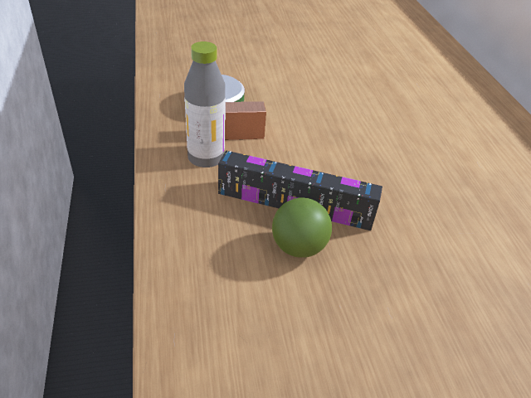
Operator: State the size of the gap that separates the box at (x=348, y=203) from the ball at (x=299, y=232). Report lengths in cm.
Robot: 2
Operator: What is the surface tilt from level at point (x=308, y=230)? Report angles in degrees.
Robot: 50
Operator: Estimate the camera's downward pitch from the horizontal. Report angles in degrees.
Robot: 43
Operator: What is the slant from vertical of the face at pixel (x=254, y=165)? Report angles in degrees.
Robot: 90
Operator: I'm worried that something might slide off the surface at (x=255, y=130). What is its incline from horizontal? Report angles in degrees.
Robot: 90
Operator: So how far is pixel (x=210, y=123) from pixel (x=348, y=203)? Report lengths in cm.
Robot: 20
